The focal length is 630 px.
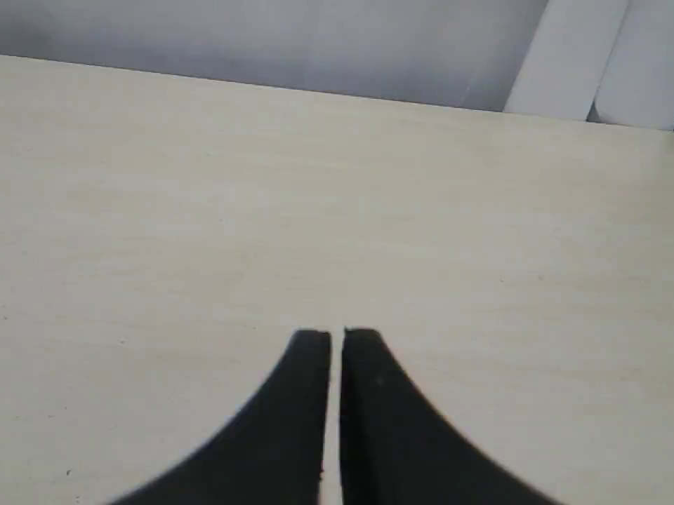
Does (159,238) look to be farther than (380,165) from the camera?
No

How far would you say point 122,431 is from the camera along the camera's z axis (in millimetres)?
297

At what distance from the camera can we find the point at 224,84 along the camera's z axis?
657 mm

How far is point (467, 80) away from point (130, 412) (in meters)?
0.564

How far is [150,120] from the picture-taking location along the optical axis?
0.562 m

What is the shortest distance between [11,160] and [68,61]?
0.807 feet

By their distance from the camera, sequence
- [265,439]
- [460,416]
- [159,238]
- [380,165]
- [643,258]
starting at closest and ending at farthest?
[265,439], [460,416], [159,238], [643,258], [380,165]

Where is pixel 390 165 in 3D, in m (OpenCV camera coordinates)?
(0.049, -0.079, 0.569)

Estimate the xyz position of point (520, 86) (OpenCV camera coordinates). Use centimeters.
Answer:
(21.3, -19.3, 73.1)

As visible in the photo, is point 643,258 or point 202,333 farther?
point 643,258

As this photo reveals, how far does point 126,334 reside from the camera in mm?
347

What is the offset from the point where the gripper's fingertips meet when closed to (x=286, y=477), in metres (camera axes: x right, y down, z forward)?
(-0.005, 0.000, -0.054)

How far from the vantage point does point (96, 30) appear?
25.67 inches

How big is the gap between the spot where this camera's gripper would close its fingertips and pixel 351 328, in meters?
0.257

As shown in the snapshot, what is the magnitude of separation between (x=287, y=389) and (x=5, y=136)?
0.493m

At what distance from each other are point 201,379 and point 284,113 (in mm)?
358

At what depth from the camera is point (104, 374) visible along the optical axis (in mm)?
322

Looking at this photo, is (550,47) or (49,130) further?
(550,47)

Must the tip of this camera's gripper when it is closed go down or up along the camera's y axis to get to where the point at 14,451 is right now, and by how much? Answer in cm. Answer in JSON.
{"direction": "down", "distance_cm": 6.5}

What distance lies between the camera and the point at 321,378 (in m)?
0.097

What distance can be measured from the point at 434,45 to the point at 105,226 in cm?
43.7

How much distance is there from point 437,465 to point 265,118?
0.562m

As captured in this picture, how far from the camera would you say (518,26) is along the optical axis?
0.691 meters

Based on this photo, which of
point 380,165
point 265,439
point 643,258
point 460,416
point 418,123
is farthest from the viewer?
point 418,123

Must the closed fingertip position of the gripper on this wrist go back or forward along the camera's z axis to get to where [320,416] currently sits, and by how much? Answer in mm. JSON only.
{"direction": "back", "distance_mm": 35}

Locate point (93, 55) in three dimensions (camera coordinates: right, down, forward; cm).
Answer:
(-26.1, -21.2, 66.9)

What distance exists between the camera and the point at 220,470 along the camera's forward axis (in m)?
0.069
